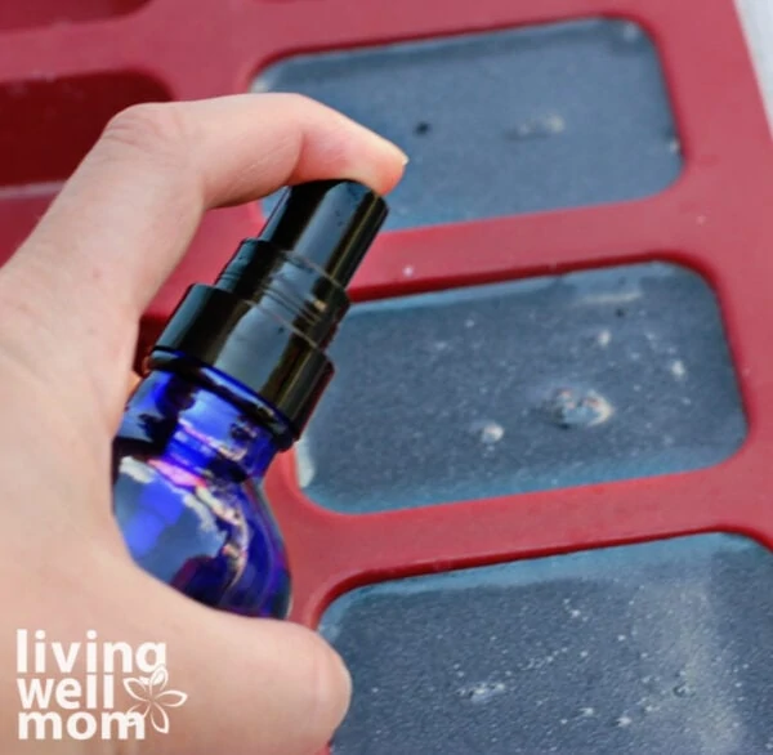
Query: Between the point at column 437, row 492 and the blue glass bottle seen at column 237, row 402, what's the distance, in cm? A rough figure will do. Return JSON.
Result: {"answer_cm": 8}
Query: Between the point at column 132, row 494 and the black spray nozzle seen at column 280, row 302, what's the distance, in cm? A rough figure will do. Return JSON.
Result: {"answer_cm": 4}
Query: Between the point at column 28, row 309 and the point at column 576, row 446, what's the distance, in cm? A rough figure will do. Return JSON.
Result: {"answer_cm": 13}
